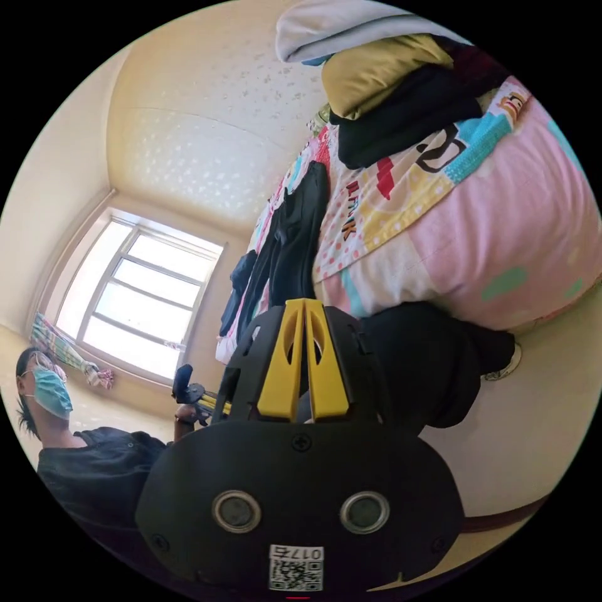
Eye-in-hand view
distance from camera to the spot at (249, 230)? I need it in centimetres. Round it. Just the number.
234

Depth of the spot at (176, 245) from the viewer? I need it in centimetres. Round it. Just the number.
208

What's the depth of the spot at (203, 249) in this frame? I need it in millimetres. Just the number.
2251

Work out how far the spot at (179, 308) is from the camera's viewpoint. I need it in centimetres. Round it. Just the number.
190

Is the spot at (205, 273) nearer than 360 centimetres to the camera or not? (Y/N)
Y

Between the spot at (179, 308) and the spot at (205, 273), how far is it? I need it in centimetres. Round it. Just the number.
64

